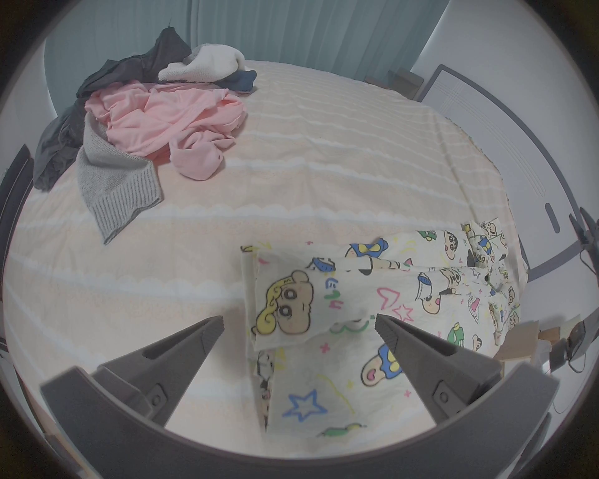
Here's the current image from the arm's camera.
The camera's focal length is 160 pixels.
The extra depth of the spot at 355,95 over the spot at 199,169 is 34 cm.
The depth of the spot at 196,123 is 15 cm.
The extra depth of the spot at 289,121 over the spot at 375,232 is 8 cm.
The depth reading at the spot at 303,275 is 11 cm.
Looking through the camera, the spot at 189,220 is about 14 cm away.
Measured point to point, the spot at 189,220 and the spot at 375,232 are 20 cm apart.
